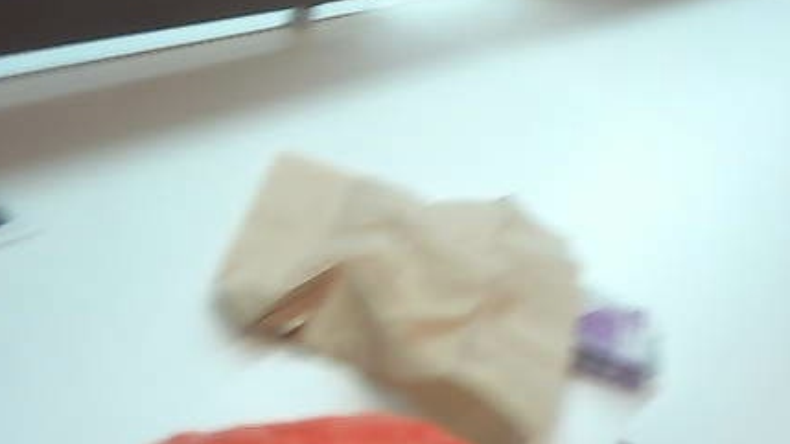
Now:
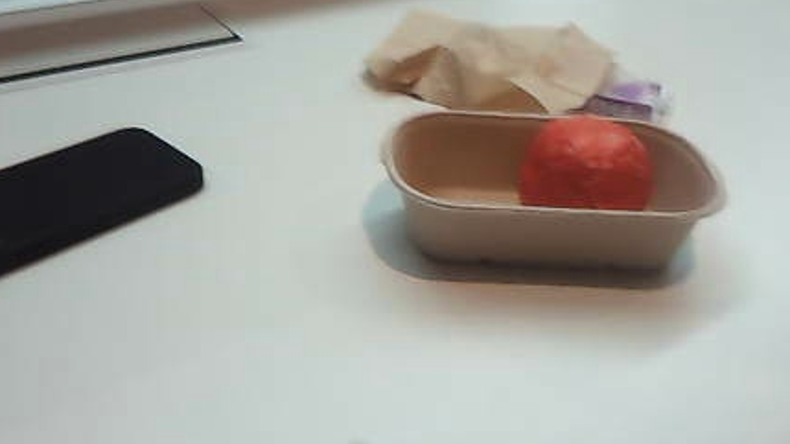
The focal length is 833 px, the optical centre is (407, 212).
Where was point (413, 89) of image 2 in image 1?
[297, 337]
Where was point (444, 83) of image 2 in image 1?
[347, 331]
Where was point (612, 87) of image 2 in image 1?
[581, 320]
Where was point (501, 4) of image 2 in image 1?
[394, 131]
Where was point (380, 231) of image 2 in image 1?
out of view
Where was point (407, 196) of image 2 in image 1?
out of view
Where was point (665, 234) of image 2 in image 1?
out of view
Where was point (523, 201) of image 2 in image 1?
out of view
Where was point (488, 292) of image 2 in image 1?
out of view
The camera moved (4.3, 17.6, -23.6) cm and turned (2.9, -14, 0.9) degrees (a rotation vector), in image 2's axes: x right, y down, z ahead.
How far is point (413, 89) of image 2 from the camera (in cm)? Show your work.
Same point in image 1: (297, 337)
Lens distortion: small
Without the rotation = (297, 337) rotated by (-2.9, 14, -0.9) degrees = (504, 381)
Parallax in y = 381 − 89 = 292 px
Pixels from centre = 381 − 212 = 169 px
Depth = (focal length × move down − pixels from centre × move ahead) / parallax = (833 × 17.6 − 169 × (-23.6)) / 292 = (14660.8 − (-3988.4)) / 292 = 18649.2 / 292 = 63.9 cm
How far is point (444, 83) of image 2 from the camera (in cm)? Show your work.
Same point in image 1: (347, 331)
Lens distortion: small
Without the rotation = (347, 331) rotated by (-2.9, 14, -0.9) degrees = (555, 376)
Parallax in y = 376 − 83 = 293 px
Pixels from centre = 376 − 212 = 164 px
Depth = (focal length × move down − pixels from centre × move ahead) / parallax = (833 × 17.6 − 164 × (-23.6)) / 293 = (14660.8 − (-3870.4)) / 293 = 18531.2 / 293 = 63.2 cm
